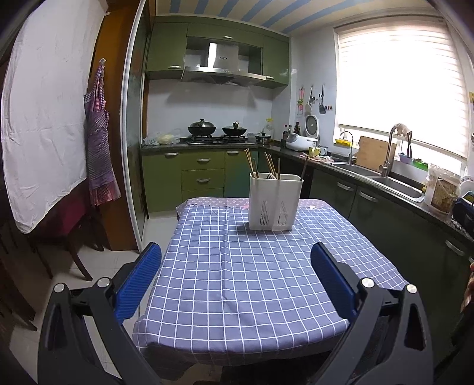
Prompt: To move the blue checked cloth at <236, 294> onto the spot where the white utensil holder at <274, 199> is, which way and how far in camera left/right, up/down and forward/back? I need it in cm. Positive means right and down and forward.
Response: [+10.5, -17.5, +18.5]

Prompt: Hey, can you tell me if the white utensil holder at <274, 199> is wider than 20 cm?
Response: No.

